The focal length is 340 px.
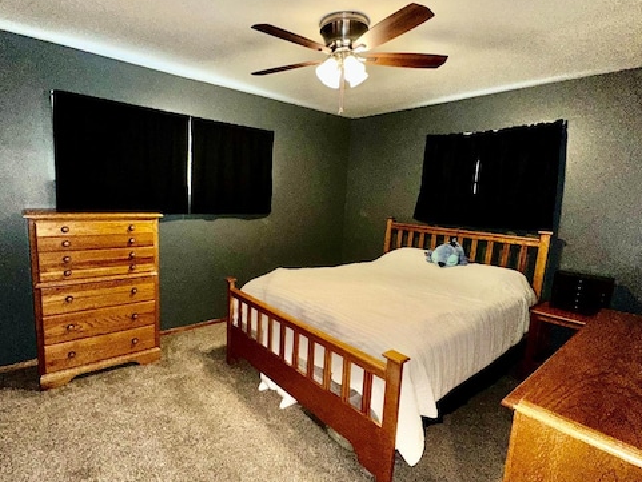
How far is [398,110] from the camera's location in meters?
4.18

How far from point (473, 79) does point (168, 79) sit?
106 inches

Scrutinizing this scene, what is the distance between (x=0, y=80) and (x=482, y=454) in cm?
391

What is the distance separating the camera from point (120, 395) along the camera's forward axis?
222cm

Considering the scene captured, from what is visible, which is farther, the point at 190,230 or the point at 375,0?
the point at 190,230

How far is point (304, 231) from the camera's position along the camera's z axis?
14.3ft

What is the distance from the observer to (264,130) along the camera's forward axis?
374 centimetres

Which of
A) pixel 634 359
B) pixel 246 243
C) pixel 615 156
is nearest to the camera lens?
pixel 634 359

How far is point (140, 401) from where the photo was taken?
218 cm

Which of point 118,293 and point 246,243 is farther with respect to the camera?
point 246,243

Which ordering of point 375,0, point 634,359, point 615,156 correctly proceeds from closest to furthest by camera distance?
point 634,359, point 375,0, point 615,156

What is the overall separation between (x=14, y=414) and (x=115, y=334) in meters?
0.72

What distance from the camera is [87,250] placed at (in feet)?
7.41

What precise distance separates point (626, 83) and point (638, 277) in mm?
1452

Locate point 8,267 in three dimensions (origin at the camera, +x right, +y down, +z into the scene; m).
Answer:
(-2.35, 0.20, 2.34)

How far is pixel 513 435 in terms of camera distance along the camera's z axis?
3.48 feet

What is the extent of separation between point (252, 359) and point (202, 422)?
1.75ft

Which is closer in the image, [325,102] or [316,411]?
[316,411]

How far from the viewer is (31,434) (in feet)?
5.84

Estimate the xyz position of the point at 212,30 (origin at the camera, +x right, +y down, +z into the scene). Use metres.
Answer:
(-0.72, -1.37, 2.20)

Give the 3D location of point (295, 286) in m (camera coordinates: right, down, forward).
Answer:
(-0.20, 0.34, 2.50)

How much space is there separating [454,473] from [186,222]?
2.87m

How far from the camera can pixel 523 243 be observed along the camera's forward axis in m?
3.19
